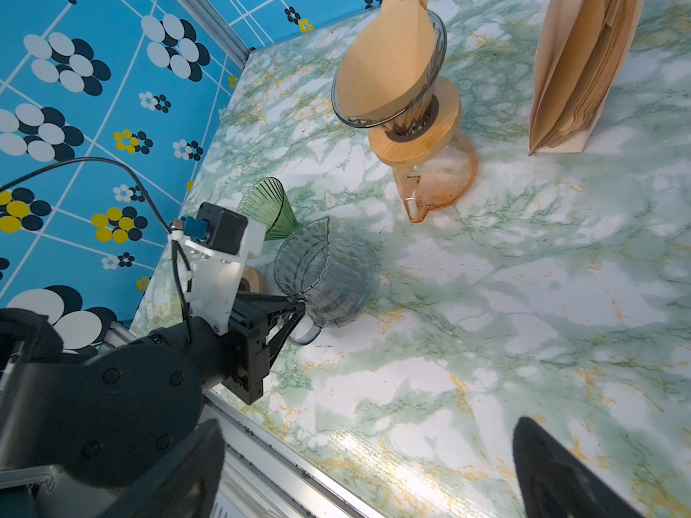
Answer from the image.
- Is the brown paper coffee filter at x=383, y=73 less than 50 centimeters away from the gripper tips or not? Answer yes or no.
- yes
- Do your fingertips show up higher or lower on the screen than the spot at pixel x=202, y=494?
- higher
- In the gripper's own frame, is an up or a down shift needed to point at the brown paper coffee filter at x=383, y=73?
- up
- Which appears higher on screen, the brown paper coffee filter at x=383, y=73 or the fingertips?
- the brown paper coffee filter at x=383, y=73
